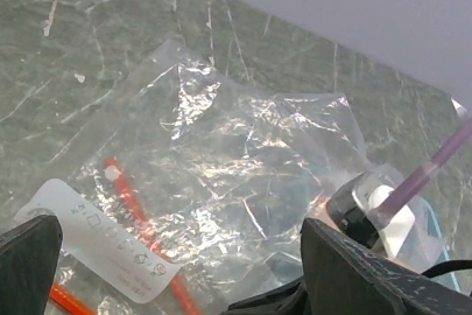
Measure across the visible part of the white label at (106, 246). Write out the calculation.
Actual span ≈ 14.6 cm
Edges: (34, 197), (164, 286)
Span in the image = √((164 − 34)² + (286 − 197)²) = 158 px
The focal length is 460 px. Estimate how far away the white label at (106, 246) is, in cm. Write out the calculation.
Distance = focal length × actual span / span in the image = 460 × 14.6 / 158 = 42.5 cm
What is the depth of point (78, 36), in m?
0.549
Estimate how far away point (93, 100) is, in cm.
51.1
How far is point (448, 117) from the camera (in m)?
0.924
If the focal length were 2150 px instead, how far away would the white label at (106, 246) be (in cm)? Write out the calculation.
Distance = focal length × actual span / span in the image = 2150 × 14.6 / 158 = 198.7 cm
